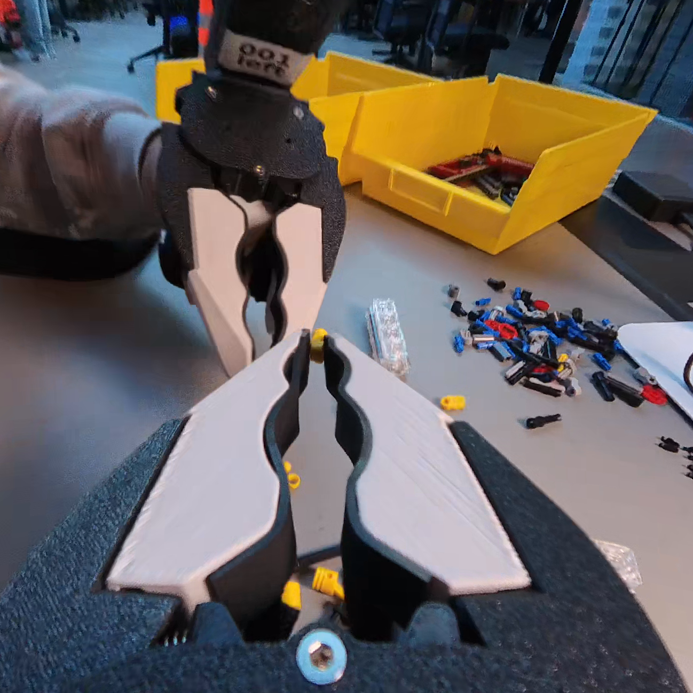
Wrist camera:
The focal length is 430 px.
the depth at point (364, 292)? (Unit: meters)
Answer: 0.381
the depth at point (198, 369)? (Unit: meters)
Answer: 0.286
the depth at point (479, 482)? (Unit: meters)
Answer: 0.080
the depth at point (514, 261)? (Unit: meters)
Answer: 0.452
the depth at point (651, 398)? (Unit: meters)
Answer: 0.311
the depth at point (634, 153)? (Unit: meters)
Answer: 3.532
